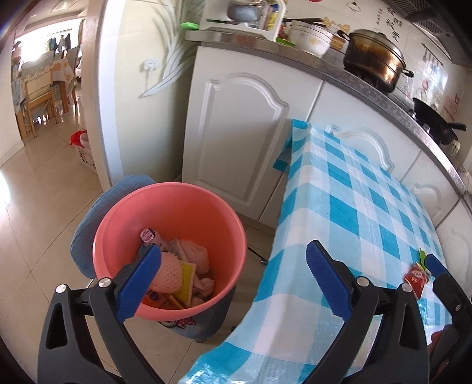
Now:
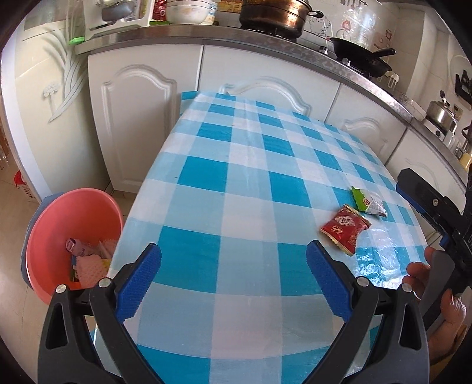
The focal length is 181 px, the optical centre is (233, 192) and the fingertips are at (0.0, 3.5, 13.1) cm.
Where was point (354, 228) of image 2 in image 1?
[422, 281]
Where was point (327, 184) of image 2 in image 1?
[407, 243]
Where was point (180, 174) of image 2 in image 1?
[330, 211]
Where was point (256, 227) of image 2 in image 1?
[377, 269]
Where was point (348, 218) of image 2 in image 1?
[419, 273]
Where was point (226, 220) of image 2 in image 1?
[363, 260]
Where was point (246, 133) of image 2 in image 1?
[359, 183]
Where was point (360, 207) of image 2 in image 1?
[422, 265]
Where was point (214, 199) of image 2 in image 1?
[354, 240]
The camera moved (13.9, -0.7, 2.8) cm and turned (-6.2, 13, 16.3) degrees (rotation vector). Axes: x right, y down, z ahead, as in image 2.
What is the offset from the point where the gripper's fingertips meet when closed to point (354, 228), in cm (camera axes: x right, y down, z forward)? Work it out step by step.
Match in image 1: (422, 281)
Lens distortion: too large to triangulate
Depth ≈ 18.3 cm
Right of the camera ≈ 14.9 cm
Down from the camera ≈ 4.4 cm
Offset = (right, down, depth) − fingertips = (14.9, 4.4, 18.3) − (0.0, 3.5, 13.1) = (14.9, 0.9, 5.2) cm
Would closing now pinch that exact spot? no
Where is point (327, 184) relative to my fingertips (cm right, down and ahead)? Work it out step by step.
Match in image 1: (407, 243)
Lens distortion: too large to triangulate
Depth ≈ 26.8 cm
Right of the camera ≈ 15.5 cm
Down from the camera ≈ -1.4 cm
Offset = (right, down, depth) − fingertips = (15.5, -1.4, 26.8) − (0.0, 3.5, 13.1) = (15.5, -4.9, 13.7) cm
Would closing now pinch that exact spot? no
